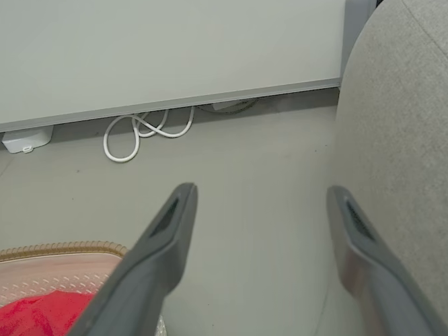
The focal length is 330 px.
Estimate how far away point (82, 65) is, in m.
0.597
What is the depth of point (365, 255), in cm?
7.6
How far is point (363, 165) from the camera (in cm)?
28.5
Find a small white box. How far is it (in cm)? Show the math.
Position in the image: (26, 139)
Edge pixels: (4, 144), (51, 137)
Size in pixels = √((51 - 4)² + (144 - 137)²) = 48 px
Actual size ≈ 9.9 cm
Distance from the camera = focal length · actual size / size in pixels = 330 · 9.9 / 48 = 68.1 cm
